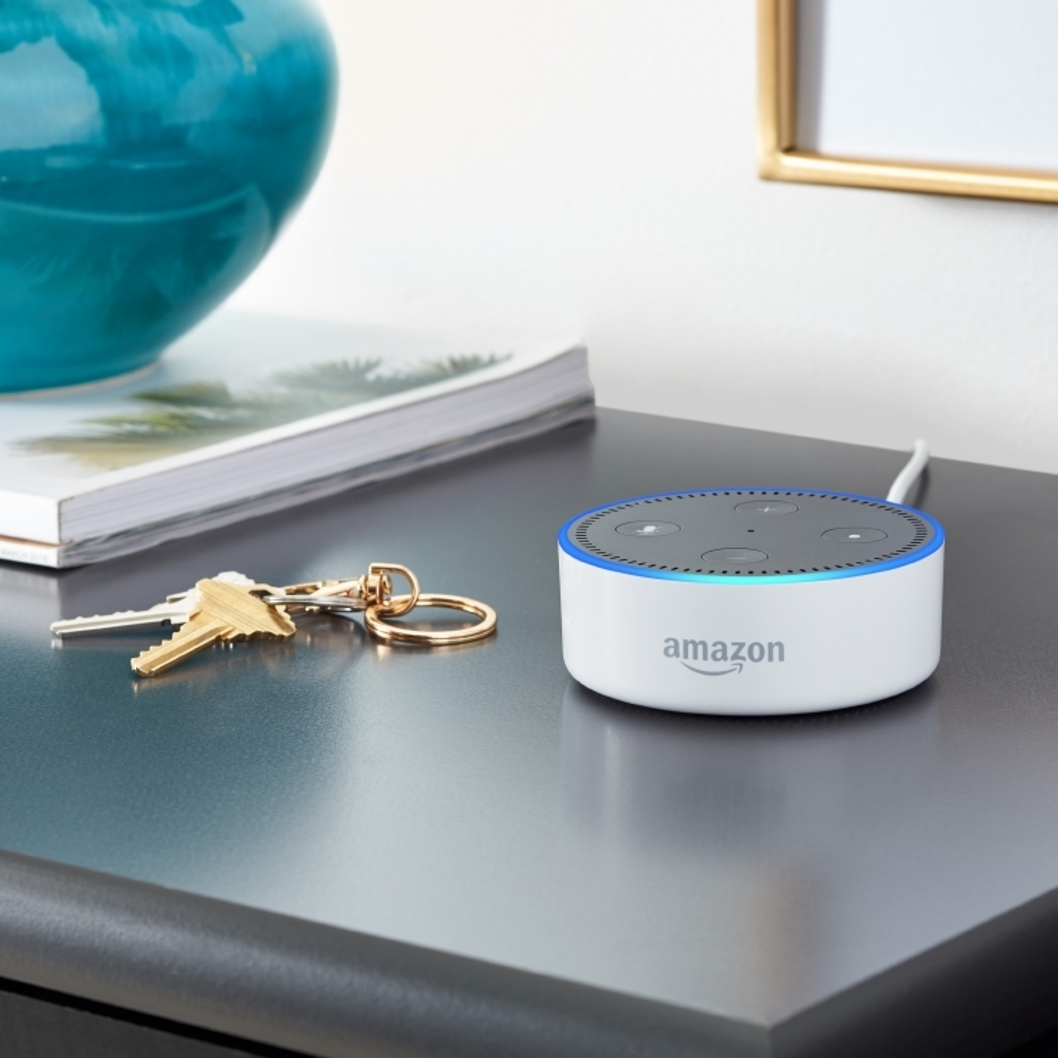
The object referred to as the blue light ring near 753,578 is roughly 8.2 centimeters long.
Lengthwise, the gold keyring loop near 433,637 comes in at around 3.0 centimeters.
